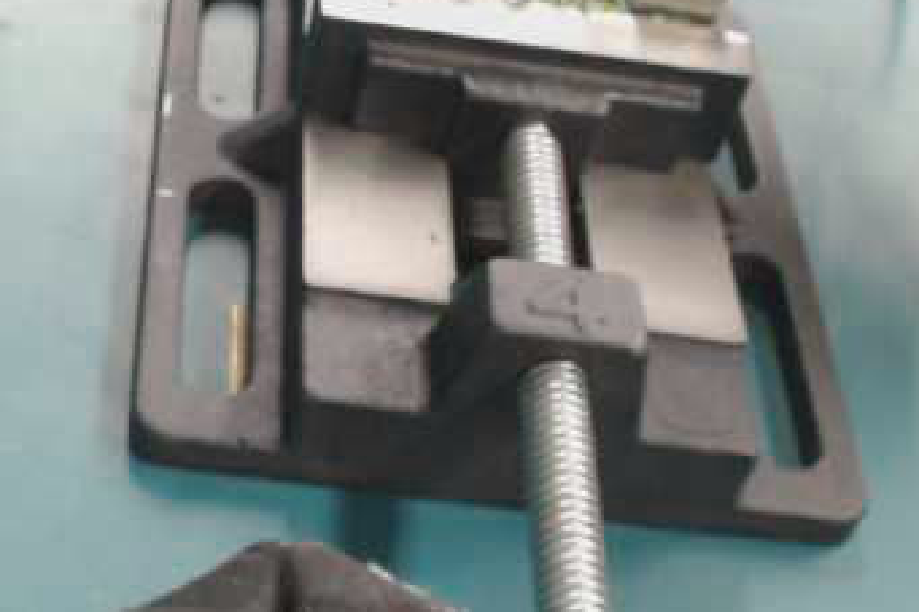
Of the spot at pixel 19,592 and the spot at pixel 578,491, the spot at pixel 19,592 is lower.
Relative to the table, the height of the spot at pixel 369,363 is one inch.
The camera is eleven inches above the table.
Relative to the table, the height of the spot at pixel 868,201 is zero inches.
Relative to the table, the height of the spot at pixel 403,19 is two inches.
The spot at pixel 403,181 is one inch above the table.
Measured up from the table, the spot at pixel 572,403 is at two inches.
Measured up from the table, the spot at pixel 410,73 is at two inches.
